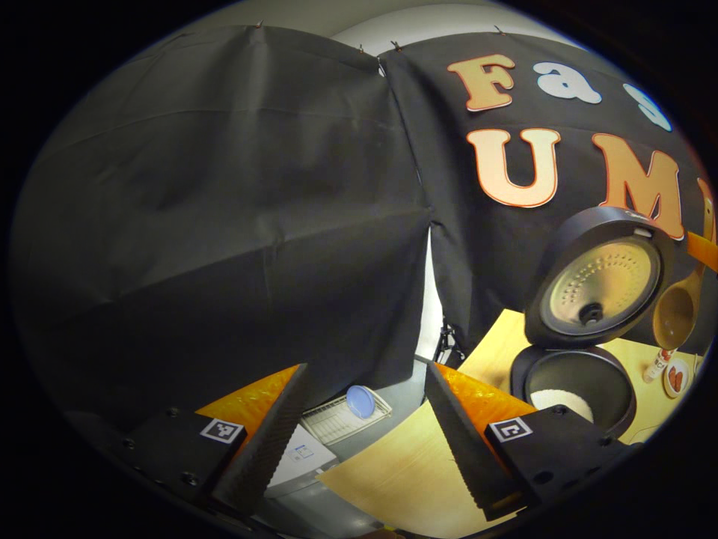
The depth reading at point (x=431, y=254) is 102 centimetres.
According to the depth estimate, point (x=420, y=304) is 113 centimetres from the camera.
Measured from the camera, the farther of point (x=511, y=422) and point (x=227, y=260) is point (x=227, y=260).
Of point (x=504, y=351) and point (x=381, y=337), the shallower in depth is point (x=504, y=351).
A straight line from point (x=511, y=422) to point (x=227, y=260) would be 49 centimetres long.
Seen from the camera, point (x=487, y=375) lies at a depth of 44 centimetres.
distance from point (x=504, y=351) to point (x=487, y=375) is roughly 11 centimetres
